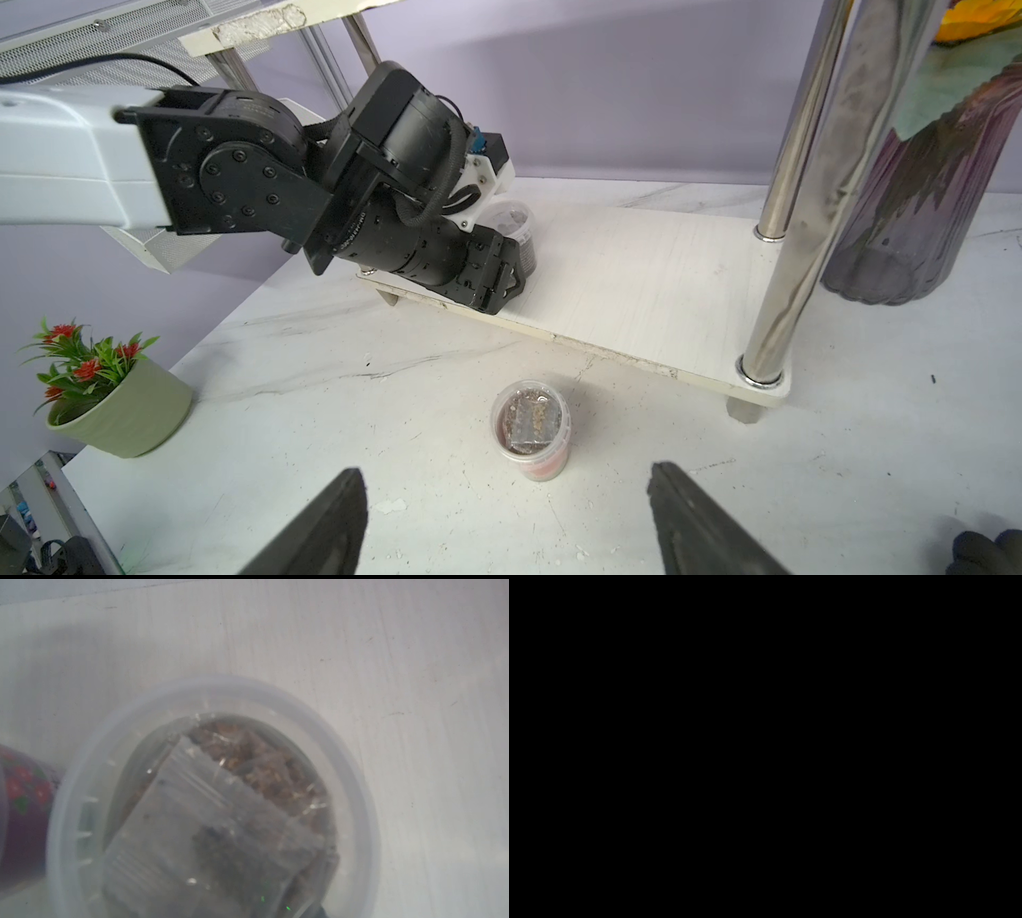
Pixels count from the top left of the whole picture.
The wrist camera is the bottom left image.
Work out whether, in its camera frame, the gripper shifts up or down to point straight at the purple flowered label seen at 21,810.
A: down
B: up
B
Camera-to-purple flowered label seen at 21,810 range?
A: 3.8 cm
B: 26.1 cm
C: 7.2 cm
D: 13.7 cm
C
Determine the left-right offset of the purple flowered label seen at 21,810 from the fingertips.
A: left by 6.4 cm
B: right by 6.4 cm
A
